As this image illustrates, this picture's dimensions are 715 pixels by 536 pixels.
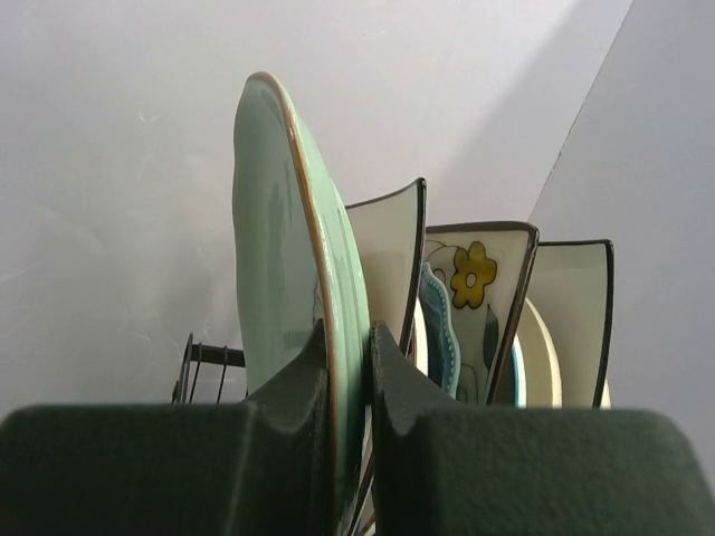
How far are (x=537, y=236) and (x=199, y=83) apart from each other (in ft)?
0.966

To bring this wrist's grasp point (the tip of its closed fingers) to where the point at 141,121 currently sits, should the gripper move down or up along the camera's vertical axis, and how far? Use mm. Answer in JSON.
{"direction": "up", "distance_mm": 142}

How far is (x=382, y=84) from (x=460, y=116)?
12.5 cm

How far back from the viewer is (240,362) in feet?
1.266

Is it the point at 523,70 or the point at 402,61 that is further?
the point at 523,70

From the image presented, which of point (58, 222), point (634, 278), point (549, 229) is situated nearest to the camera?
point (58, 222)

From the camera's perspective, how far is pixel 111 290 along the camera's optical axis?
398 mm

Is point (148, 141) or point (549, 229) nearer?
point (148, 141)

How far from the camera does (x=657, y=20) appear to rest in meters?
0.585

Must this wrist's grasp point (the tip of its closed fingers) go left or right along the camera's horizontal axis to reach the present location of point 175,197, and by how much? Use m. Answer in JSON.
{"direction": "left", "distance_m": 0.162}

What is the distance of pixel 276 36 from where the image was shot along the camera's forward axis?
1.242 ft

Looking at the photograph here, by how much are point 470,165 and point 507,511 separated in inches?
23.15

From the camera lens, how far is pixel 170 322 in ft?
1.456

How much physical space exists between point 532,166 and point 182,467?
70.1cm

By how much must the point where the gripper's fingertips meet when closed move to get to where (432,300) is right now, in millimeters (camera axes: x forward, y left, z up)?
(127, -48, 2)

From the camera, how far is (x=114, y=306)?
406 millimetres

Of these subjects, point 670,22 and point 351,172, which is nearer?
point 351,172

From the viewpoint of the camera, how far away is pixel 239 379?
1.733 feet

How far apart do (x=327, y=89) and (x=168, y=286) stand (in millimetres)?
246

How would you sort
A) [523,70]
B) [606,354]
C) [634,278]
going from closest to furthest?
[606,354]
[523,70]
[634,278]

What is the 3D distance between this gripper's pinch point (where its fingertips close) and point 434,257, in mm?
203

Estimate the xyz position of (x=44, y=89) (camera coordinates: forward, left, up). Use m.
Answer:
(0.312, 0.226, 0.132)

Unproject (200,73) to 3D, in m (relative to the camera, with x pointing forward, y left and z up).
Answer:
(0.360, 0.130, 0.165)

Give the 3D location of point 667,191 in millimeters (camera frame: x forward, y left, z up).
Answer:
(572, -408, 108)

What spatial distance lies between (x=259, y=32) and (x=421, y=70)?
18.2 centimetres

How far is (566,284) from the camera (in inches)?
11.14

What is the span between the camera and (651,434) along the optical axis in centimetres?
3.3
